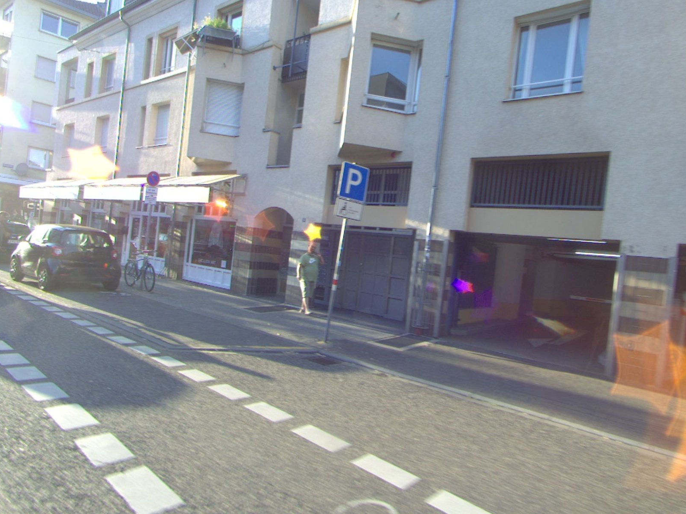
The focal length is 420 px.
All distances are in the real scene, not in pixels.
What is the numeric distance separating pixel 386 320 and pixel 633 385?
18.9ft

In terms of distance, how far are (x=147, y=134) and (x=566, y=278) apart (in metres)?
17.8

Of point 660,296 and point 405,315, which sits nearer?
point 660,296

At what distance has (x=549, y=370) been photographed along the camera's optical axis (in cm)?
704

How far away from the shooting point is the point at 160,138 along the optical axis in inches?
688

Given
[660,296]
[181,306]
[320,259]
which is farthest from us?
[320,259]

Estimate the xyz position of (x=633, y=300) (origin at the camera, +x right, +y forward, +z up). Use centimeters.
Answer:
(486, 678, -69)

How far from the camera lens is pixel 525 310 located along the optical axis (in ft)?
46.9

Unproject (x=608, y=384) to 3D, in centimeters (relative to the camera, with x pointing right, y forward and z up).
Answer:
(420, 642, -196)

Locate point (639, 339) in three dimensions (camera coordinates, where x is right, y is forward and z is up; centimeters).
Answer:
(492, 669, -130)

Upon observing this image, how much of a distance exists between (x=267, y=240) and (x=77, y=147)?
47.1ft

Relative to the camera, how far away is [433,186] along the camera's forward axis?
30.5 ft

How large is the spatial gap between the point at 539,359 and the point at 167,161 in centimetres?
1451

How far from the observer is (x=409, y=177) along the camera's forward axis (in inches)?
447

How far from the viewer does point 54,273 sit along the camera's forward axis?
10.3 m

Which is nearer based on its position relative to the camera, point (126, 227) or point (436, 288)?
point (436, 288)

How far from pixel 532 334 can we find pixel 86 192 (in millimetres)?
17295

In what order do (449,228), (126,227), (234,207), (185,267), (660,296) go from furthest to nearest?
1. (126,227)
2. (185,267)
3. (234,207)
4. (449,228)
5. (660,296)

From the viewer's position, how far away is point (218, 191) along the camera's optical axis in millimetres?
13611

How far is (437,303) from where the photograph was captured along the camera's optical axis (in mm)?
9050

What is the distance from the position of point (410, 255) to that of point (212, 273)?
7.27m

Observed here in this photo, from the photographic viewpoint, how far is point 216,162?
1422 centimetres

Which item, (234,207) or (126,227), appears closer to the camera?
(234,207)
